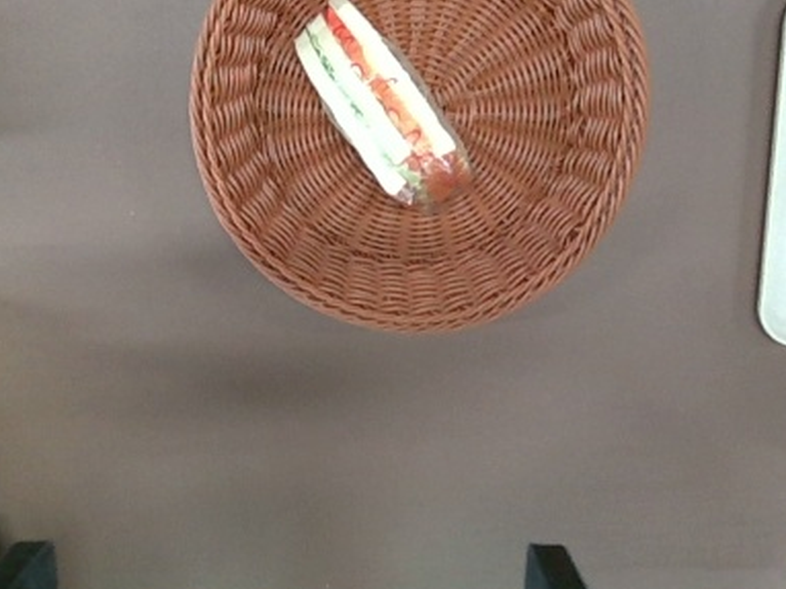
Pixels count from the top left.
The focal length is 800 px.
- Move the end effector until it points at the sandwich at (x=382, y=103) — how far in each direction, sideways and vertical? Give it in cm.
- 2.9 cm to the right; 11.6 cm up
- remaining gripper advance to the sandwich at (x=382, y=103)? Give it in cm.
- 32.4 cm
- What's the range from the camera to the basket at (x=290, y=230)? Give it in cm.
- 56.8 cm
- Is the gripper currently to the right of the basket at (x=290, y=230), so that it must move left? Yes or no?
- Yes
